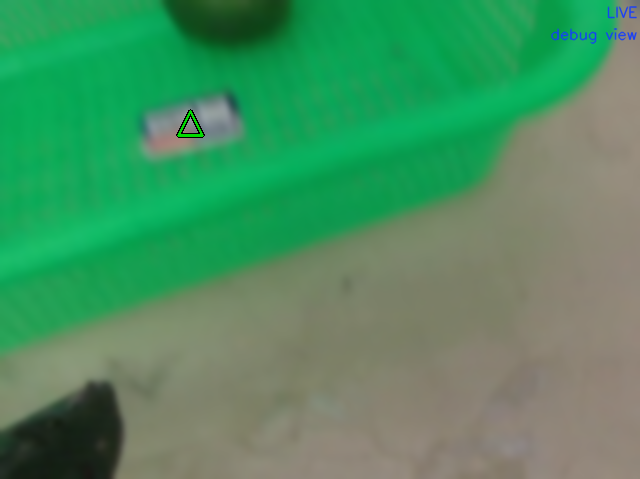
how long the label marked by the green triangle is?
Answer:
5.5 cm
